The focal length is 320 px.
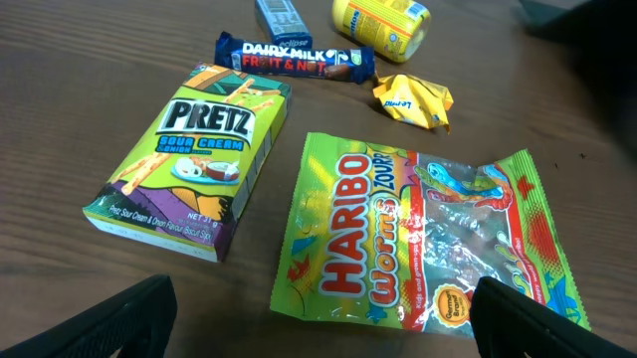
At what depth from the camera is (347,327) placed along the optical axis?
0.190m

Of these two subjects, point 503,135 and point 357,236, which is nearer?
point 357,236

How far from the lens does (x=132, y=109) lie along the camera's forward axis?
0.261 m

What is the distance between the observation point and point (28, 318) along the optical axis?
170 mm

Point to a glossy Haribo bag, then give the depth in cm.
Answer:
[418, 239], 20.5 cm

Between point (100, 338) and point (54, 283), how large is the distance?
0.523ft

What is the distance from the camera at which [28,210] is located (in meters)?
0.203

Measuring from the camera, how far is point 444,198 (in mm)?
225

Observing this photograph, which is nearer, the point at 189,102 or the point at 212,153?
the point at 212,153

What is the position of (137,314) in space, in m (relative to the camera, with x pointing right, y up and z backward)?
(-0.044, -0.033, -0.078)

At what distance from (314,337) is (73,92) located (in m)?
0.268

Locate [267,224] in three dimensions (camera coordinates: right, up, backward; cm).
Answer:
(-3.6, -3.0, -22.0)

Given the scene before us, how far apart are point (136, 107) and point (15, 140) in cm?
8.2

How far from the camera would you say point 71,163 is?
22.6 centimetres

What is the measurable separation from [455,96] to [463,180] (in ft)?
0.391

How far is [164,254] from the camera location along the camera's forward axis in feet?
0.655

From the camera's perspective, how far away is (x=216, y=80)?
25.3cm

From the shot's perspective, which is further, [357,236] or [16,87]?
[16,87]
